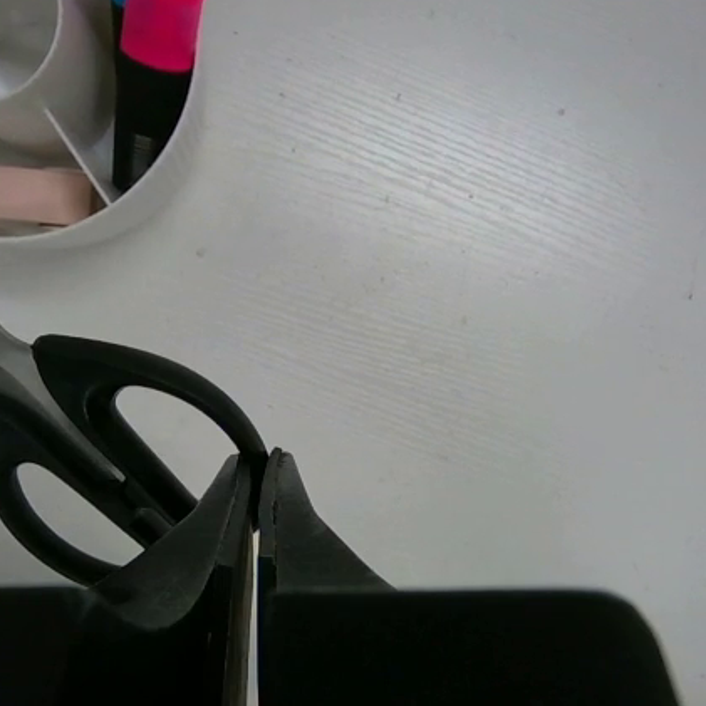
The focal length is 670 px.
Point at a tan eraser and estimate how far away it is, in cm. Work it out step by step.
Position in the image: (54, 197)
Edges: (8, 219), (13, 167)
Span in the image = √((13 - 8)² + (219 - 167)²) = 52 px
True span ≈ 2.1 cm
Distance = focal length × true span / span in the image = 670 × 2.1 / 52 = 27.1 cm
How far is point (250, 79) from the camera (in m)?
0.333
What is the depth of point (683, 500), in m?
0.381
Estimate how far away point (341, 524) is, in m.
0.369
